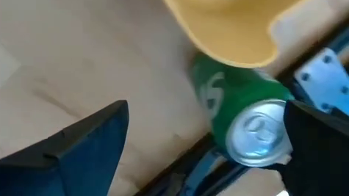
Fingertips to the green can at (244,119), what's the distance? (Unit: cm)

6.2cm

